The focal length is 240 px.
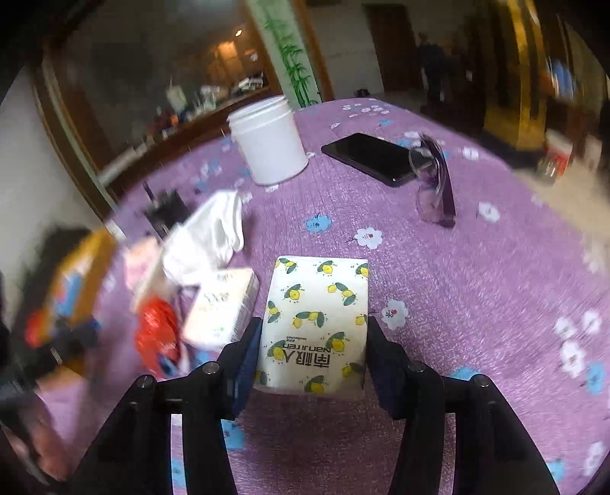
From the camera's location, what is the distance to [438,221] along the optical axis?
177mm

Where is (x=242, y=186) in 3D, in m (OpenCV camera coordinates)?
(-0.102, -0.113, 0.328)

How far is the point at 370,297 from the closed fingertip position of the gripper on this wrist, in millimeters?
47

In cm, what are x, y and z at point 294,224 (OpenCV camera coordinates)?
(-1.6, -3.6, 22.9)

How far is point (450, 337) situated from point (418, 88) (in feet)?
17.31

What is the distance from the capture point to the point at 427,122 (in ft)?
1.05

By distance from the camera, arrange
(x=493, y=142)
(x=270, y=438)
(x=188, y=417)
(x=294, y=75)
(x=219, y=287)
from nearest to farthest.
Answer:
(x=188, y=417) → (x=270, y=438) → (x=219, y=287) → (x=294, y=75) → (x=493, y=142)

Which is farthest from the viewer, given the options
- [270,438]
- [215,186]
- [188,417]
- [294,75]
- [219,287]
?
[294,75]

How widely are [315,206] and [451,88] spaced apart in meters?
3.30

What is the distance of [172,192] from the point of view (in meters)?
0.27

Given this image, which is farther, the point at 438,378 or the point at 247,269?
the point at 247,269

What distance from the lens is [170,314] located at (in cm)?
16.6

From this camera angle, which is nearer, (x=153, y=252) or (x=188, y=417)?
(x=188, y=417)

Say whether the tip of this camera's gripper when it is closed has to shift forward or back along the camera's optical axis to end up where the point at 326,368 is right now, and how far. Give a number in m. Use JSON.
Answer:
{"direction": "back", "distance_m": 0.036}

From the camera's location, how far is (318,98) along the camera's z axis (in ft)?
3.68

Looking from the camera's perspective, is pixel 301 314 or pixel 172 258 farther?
pixel 172 258

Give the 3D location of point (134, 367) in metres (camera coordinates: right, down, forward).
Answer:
(-0.172, 0.103, 0.163)

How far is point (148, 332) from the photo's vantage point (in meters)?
0.14

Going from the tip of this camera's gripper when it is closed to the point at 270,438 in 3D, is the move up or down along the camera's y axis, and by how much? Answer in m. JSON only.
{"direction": "down", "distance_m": 0.065}

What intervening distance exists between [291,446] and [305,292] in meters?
0.09

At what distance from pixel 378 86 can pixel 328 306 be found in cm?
497.5

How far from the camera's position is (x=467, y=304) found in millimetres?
124

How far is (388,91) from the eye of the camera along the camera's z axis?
3531mm

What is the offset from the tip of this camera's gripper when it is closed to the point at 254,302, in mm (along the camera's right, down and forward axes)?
(-45, -4, 48)

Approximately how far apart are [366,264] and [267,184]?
23.0cm

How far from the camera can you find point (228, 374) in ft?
0.23

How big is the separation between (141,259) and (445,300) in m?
0.31
